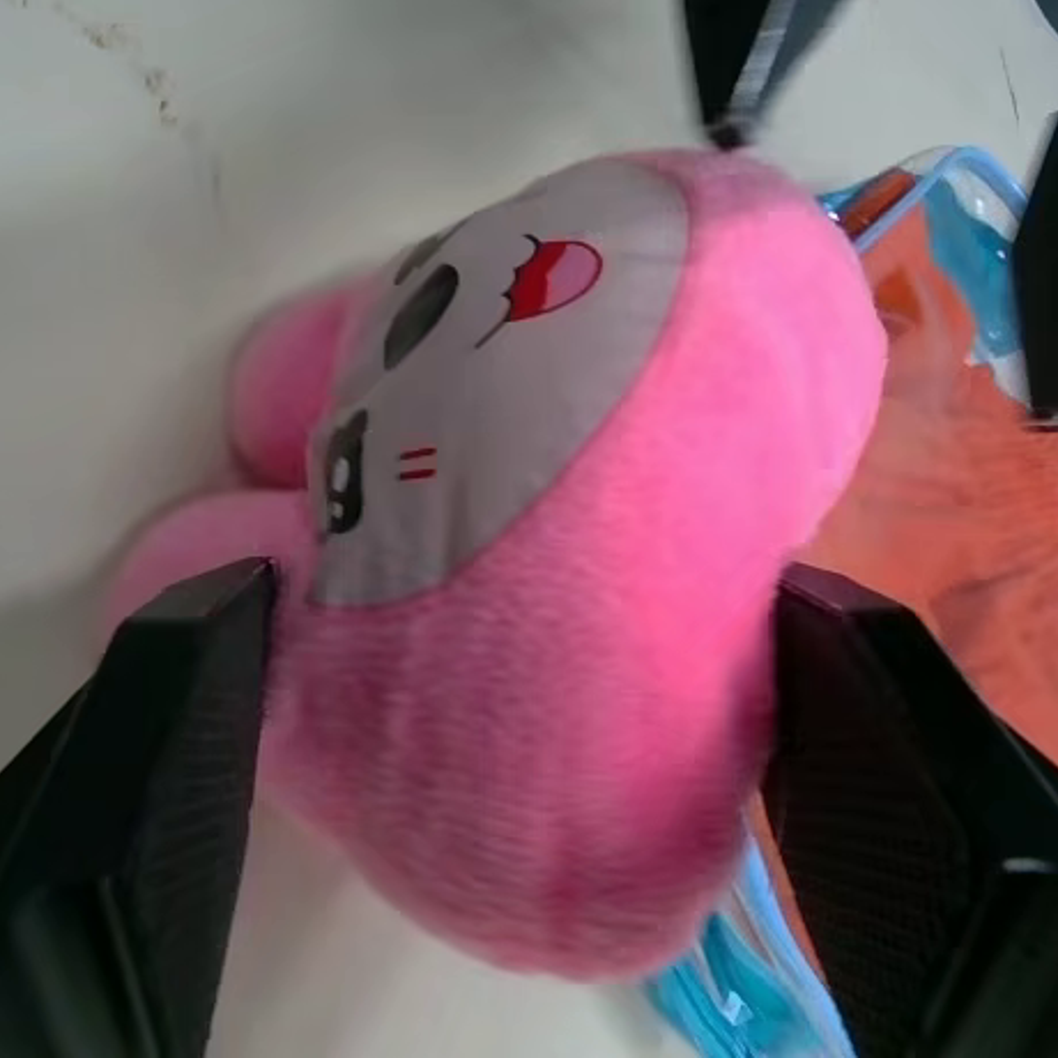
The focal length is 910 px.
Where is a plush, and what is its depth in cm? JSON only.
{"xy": [541, 714], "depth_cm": 7.6}
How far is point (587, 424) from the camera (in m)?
0.08
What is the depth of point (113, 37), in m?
0.17
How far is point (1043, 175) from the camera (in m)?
0.11
